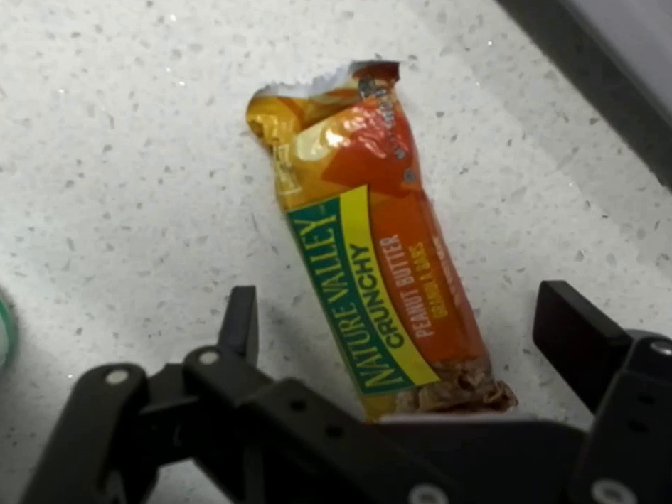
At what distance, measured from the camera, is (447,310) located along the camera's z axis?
0.501ft

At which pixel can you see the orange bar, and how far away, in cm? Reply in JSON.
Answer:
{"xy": [372, 252], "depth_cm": 14.6}

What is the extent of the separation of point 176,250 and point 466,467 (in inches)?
4.76

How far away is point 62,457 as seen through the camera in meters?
0.081

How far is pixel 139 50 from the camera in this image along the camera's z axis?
0.492ft

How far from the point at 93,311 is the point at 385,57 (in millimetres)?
131

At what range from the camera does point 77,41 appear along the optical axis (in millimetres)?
149

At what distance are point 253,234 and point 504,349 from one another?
9.6 cm

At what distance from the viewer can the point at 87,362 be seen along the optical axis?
0.188 m

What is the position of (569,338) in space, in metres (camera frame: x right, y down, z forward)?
(0.063, 0.023, 0.145)

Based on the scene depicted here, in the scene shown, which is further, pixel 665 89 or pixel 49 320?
pixel 49 320

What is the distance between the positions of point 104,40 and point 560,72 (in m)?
0.133

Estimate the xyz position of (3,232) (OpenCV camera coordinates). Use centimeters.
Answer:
(-11.4, -0.7, 17.0)

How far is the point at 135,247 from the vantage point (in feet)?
0.565

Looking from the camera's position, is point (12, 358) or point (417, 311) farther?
point (12, 358)

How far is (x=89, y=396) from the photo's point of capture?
0.097 m

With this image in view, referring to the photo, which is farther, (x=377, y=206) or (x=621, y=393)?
(x=377, y=206)

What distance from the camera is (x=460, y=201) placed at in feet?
0.548
